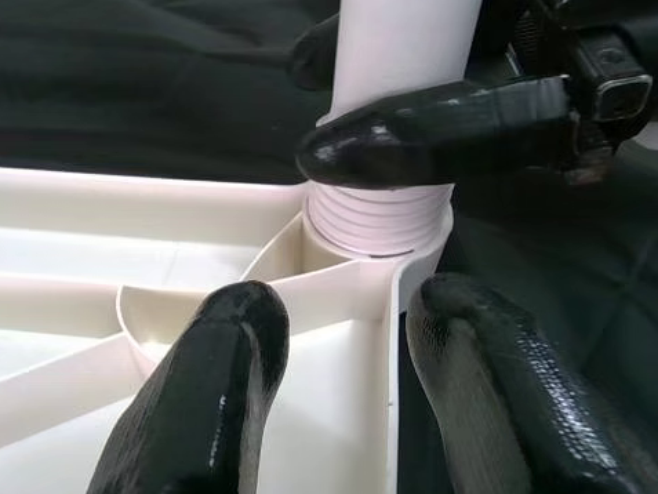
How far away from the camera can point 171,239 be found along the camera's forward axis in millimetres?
220

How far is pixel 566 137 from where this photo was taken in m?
0.14

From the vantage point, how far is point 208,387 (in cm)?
6.5

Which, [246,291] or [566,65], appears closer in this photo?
[246,291]

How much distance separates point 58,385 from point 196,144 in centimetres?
13.8

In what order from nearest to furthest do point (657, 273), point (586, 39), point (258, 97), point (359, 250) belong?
1. point (586, 39)
2. point (359, 250)
3. point (657, 273)
4. point (258, 97)

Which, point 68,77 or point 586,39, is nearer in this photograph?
point 586,39

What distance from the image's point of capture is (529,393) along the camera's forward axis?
0.212 ft

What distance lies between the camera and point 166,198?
20.7 cm

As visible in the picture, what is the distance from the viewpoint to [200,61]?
31.0cm

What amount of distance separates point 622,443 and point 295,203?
156 millimetres

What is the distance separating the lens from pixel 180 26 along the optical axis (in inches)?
13.17

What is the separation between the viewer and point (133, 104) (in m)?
0.29

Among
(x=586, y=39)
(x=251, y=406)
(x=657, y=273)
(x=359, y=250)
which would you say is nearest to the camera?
(x=251, y=406)

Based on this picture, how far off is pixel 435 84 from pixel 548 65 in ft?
0.10

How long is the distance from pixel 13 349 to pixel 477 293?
0.17 meters

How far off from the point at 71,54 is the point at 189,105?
0.10 metres

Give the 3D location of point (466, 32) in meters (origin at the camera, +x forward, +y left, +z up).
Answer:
(0.142, -0.034, 0.053)

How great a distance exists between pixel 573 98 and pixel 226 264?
130 mm

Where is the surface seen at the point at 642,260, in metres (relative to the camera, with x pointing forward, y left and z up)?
(0.223, -0.121, -0.005)

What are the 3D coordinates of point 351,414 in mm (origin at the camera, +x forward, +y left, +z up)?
(172, -7, -52)

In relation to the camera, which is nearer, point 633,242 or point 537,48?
point 537,48

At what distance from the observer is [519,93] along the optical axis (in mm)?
135
